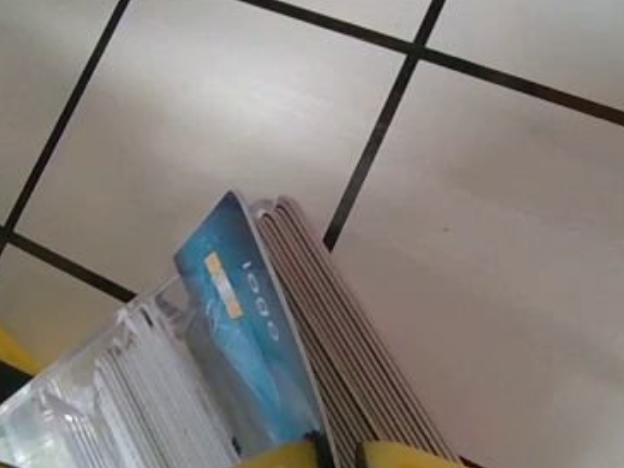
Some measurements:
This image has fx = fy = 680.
Prompt: Would you say the surface at x=525, y=334 lies more than 9 centimeters from where the camera is? Return a boolean.
Response: True

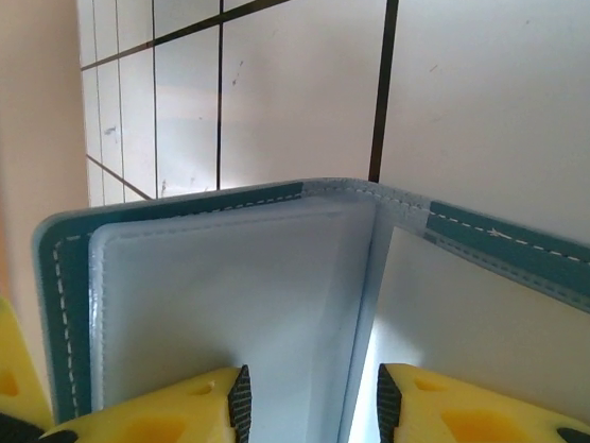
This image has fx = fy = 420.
Prompt: Would you say the surface at x=244, y=99 lies more than 30 centimeters from where the camera is? Return a boolean.
Response: False

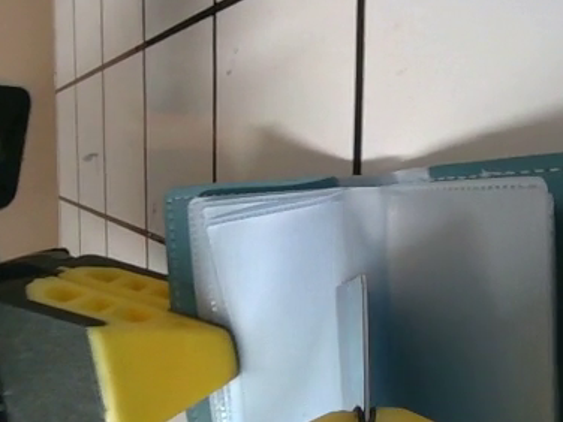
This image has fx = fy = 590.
Prompt: Would you say the surface at x=114, y=51 lies more than 30 centimeters from where the camera is? Return a boolean.
Response: True

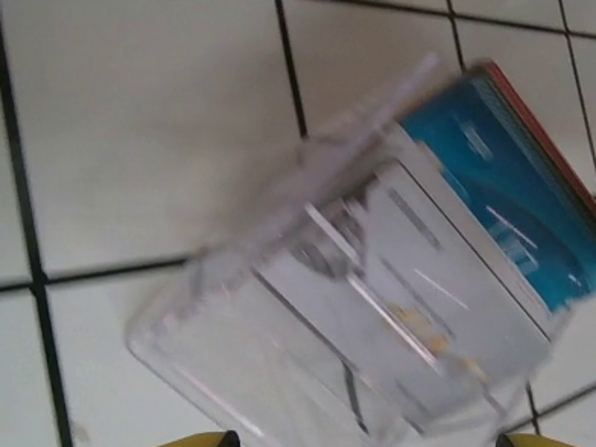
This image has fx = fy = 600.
Prompt: Would you say the surface at x=285, y=161 lies more than 34 centimeters from where the camera is? Return a boolean.
Response: False

